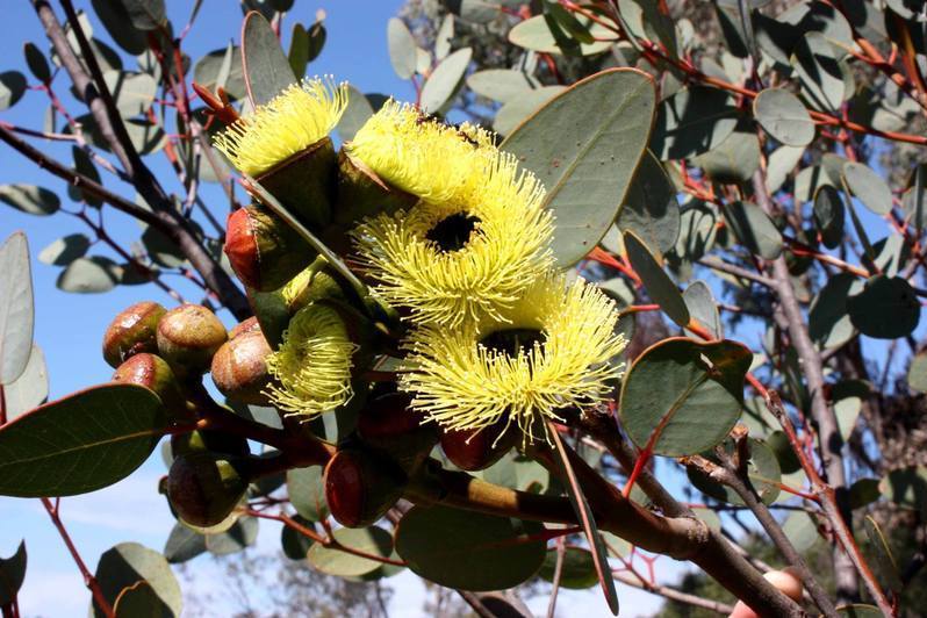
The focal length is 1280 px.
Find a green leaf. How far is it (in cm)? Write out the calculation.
Pixel: (587, 155)
Opposite edges: (559, 264), (615, 69)
Apparent span = sqrt((615 - 559)^2 + (264 - 69)^2) = 203 px
Actual span ≈ 5.8 cm
Depth = focal length * actual span / apparent span = 1280 * 5.8 / 203 = 36.6 cm
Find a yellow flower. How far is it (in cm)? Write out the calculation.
Pixel: (519, 360)
Opposite edges: (412, 395), (622, 335)
Apparent span = sqrt((622 - 412)^2 + (395 - 335)^2) = 218 px
Actual span ≈ 5.7 cm
Depth = focal length * actual span / apparent span = 1280 * 5.7 / 218 = 33.5 cm
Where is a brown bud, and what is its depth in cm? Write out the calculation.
Pixel: (306, 184)
Opposite edges: (302, 223), (309, 146)
Apparent span = sqrt((309 - 302)^2 + (223 - 146)^2) = 77 px
Actual span ≈ 1.9 cm
Depth = focal length * actual span / apparent span = 1280 * 1.9 / 77 = 31.6 cm
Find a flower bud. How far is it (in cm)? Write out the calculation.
Pixel: (264, 249)
Opposite edges: (229, 218), (295, 274)
Apparent span = sqrt((295 - 229)^2 + (274 - 218)^2) = 87 px
Actual span ≈ 2.2 cm
Depth = focal length * actual span / apparent span = 1280 * 2.2 / 87 = 32.4 cm
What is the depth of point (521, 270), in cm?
33.4
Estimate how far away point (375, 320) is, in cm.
34.3
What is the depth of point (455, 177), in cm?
33.8
